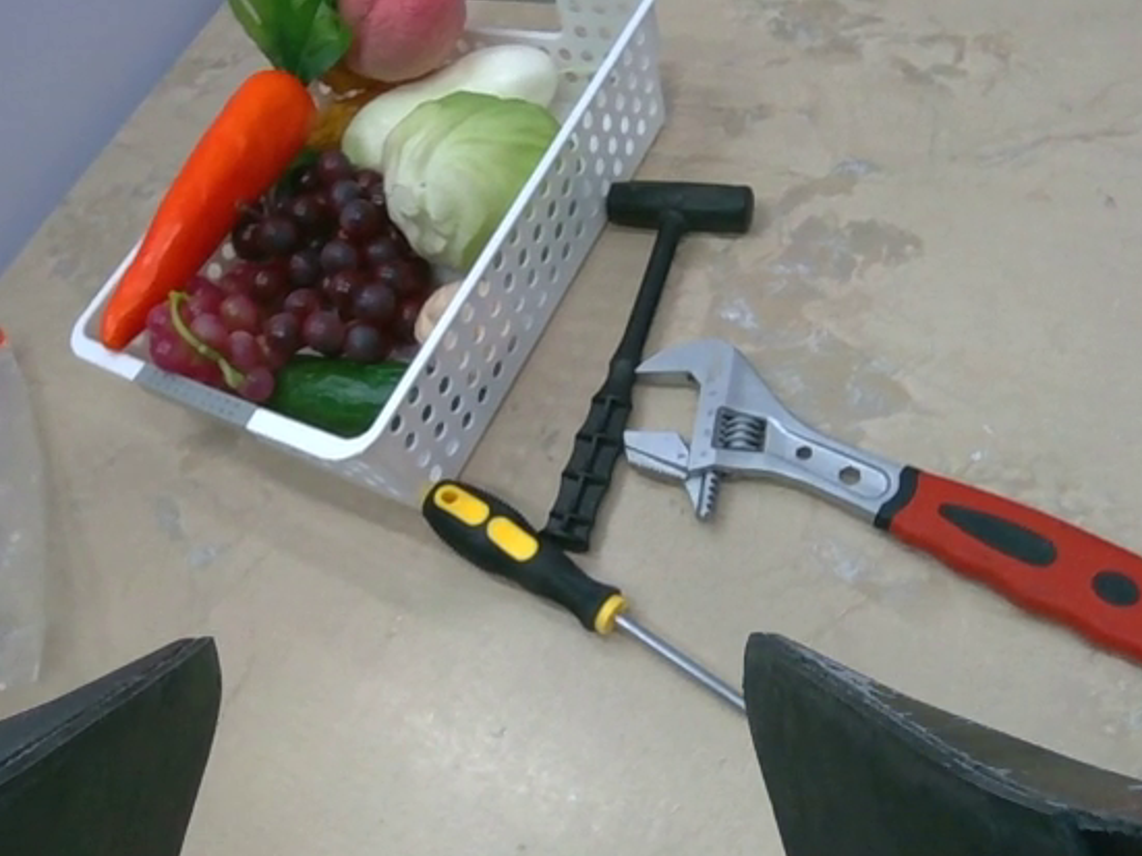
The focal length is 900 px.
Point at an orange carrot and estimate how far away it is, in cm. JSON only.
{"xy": [249, 146], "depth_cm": 46.2}
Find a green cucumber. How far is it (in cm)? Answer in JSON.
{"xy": [334, 392], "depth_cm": 43.7}
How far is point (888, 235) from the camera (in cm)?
42.7
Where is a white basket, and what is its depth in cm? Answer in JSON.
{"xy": [415, 450], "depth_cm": 39.3}
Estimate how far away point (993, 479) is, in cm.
35.4
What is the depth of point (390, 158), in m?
0.45
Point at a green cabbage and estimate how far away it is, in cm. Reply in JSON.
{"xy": [469, 144], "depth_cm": 42.2}
